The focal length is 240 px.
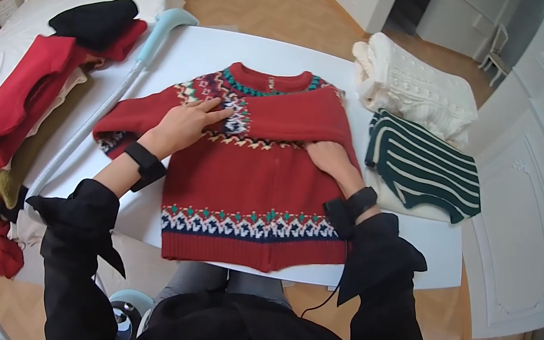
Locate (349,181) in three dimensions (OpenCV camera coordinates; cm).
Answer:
(13.3, 2.1, 40.3)

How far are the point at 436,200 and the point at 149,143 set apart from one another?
565 millimetres

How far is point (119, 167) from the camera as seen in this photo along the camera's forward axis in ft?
0.935

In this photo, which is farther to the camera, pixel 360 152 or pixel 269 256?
pixel 360 152

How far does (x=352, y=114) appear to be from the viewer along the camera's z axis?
555 millimetres

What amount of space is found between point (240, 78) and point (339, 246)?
390mm

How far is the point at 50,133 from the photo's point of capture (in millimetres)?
366

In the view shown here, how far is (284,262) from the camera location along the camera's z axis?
14.58 inches

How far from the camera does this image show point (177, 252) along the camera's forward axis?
1.100 feet

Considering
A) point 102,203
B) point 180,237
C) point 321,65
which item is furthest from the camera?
point 321,65

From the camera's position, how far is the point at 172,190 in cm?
37.8

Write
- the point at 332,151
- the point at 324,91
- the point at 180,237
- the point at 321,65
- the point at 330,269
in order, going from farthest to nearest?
the point at 321,65, the point at 324,91, the point at 332,151, the point at 330,269, the point at 180,237

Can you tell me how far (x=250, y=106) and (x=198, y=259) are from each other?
0.300m

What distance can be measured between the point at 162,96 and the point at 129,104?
7.3 centimetres

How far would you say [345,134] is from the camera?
46.6cm

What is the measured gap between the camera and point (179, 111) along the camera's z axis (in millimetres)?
370

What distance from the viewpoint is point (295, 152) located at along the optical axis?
45.3 centimetres

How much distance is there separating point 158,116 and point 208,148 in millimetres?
114

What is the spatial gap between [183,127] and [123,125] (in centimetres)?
13.0

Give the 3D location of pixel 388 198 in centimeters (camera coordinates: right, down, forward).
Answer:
(22.9, 5.8, 43.4)

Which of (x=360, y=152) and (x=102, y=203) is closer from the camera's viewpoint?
(x=102, y=203)

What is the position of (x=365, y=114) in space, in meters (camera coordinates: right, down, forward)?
(0.231, -0.130, 0.553)

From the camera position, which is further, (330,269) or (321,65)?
(321,65)
